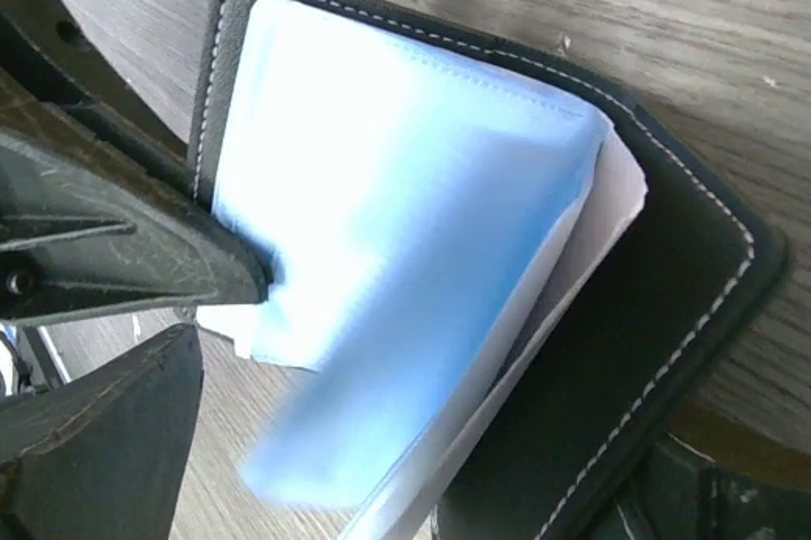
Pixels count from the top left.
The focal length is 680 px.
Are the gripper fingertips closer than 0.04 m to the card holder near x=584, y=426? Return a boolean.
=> false
